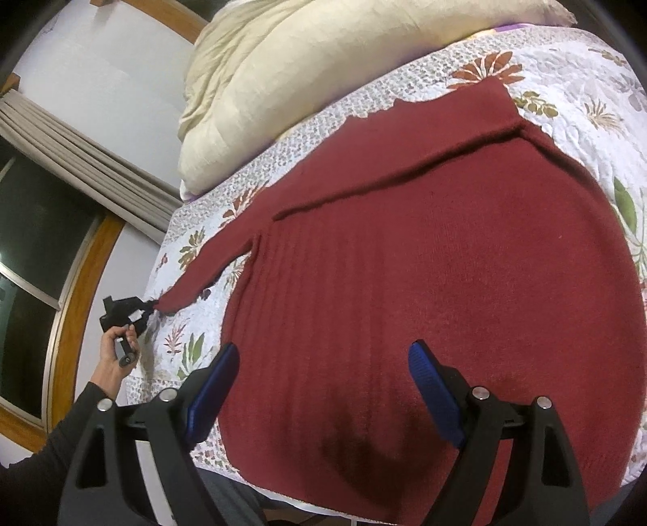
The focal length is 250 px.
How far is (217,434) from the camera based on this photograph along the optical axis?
28.8cm

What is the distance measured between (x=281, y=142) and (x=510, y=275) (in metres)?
0.651

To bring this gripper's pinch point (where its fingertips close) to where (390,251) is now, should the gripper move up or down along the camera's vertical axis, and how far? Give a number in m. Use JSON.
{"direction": "up", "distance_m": 0.059}

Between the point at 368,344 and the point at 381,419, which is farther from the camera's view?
the point at 368,344

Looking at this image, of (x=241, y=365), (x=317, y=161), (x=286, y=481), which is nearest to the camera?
(x=286, y=481)

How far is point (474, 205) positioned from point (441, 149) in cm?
9.3

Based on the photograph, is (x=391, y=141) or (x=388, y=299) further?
(x=391, y=141)

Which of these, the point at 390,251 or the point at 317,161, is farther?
the point at 317,161

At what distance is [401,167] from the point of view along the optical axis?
0.280 m

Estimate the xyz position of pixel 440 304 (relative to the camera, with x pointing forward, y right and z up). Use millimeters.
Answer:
(182, 95, -24)

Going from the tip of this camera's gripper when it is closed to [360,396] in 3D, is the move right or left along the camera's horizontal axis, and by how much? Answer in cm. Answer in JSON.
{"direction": "right", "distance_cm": 2.9}

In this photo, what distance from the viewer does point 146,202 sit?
112.3cm

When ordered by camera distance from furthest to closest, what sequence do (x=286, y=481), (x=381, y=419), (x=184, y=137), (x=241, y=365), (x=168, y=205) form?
1. (x=168, y=205)
2. (x=184, y=137)
3. (x=241, y=365)
4. (x=286, y=481)
5. (x=381, y=419)

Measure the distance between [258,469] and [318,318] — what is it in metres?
0.208

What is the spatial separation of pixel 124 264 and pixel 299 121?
47.17 inches

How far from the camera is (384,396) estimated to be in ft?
0.578

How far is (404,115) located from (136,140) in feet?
5.717

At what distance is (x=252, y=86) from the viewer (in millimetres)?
529

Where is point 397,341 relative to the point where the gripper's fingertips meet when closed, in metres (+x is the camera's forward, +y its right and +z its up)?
(0.062, 0.060, -0.018)

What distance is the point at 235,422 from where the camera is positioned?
0.859ft

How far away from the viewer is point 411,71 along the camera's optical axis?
1.325 ft

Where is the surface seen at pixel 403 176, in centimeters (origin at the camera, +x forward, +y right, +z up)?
(27.2, 9.7, 11.9)

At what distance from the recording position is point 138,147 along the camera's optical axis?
3.764ft

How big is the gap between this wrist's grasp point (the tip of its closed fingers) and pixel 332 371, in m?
0.099

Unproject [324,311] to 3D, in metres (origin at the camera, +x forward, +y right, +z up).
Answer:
(0.251, 0.001, -0.038)

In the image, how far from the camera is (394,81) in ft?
1.419

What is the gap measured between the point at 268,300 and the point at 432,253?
205 millimetres
